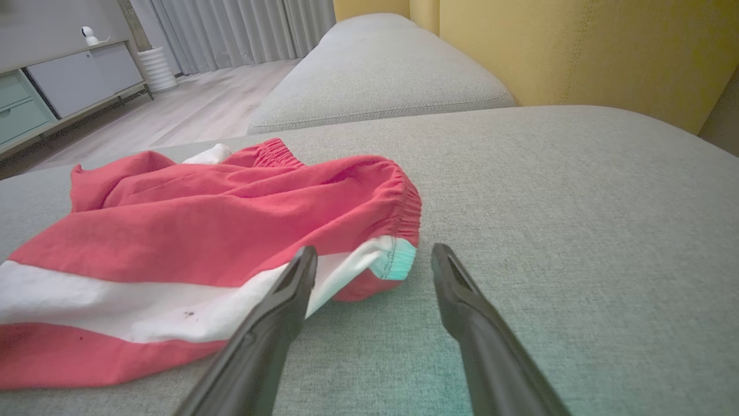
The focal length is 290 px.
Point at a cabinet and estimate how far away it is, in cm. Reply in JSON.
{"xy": [74, 81], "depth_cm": 179.2}
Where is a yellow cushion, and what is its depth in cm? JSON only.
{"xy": [577, 47], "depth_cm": 42.5}
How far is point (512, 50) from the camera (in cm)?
58.0
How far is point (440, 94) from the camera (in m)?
0.532
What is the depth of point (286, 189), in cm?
15.9
